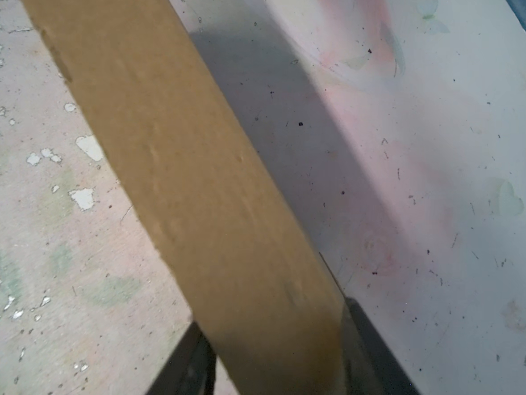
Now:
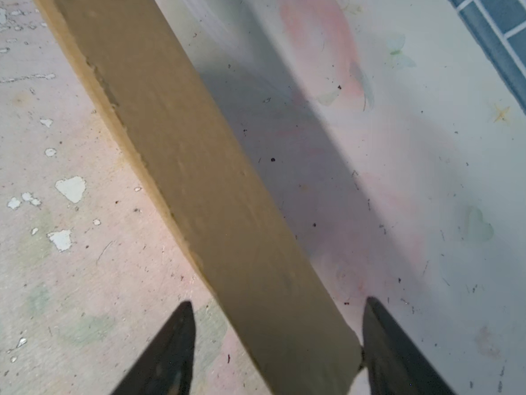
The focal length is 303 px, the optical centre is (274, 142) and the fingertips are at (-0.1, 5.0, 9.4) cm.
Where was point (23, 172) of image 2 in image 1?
[42, 126]
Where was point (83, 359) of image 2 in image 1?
[108, 320]
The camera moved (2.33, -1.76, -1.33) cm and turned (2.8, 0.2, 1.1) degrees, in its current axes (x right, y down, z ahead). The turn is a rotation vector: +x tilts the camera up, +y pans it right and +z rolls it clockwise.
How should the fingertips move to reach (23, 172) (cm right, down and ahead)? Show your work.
In image 1: (42, 126)
Lens distortion: small, but non-square pixels can throw off triangulation
Depth ≈ 22.9 cm
Right of the camera ≈ -19.1 cm
Down from the camera ≈ 2.1 cm
Offset = (right, down, depth) − fingertips = (-19.1, 2.1, 22.9) − (-0.1, 5.0, 9.4) = (-19.0, -2.9, 13.5) cm
Between the fingers? no
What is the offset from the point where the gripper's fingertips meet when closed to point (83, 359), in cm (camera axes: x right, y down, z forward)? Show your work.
In image 1: (108, 320)
Lens distortion: small
Corrected for the turn = (108, 320) rotated by (-2.8, -0.2, -1.1) degrees = (105, 344)
Parallax in x = 105 − 83 = 22 px
Pixels from centre = 105 − 274 = -169 px
Depth = (focal length × move right − pixels from centre × move ahead) / parallax = (303 × 2.33 − (-169) × (-1.33)) / 22 = (705.99 − 224.77) / 22 = 481.22 / 22 = 21.9 cm
Right of the camera ≈ -13.9 cm
Down from the camera ≈ 14.7 cm
Offset = (right, down, depth) − fingertips = (-13.9, 14.7, 21.9) − (-0.1, 5.0, 9.4) = (-13.8, 9.7, 12.5) cm
Between the fingers? no
